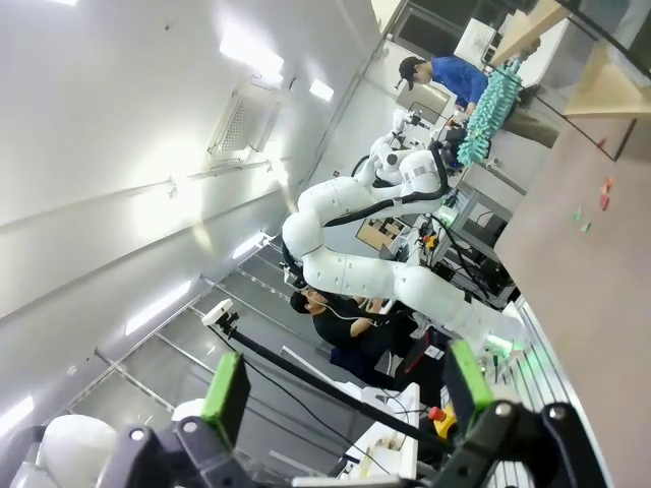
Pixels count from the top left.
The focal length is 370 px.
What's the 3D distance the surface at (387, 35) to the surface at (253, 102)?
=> 13.1 ft
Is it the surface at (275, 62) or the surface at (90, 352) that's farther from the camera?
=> the surface at (275, 62)
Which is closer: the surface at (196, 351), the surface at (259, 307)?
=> the surface at (196, 351)
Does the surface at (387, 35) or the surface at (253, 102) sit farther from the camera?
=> the surface at (387, 35)
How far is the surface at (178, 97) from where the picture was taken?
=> 6.8 ft
